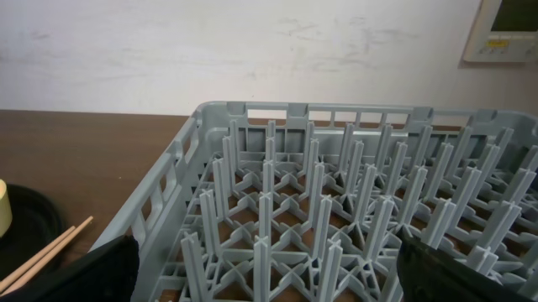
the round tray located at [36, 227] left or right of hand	Left
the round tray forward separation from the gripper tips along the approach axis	0.18 m
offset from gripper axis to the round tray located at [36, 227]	0.27 m left and 0.15 m down
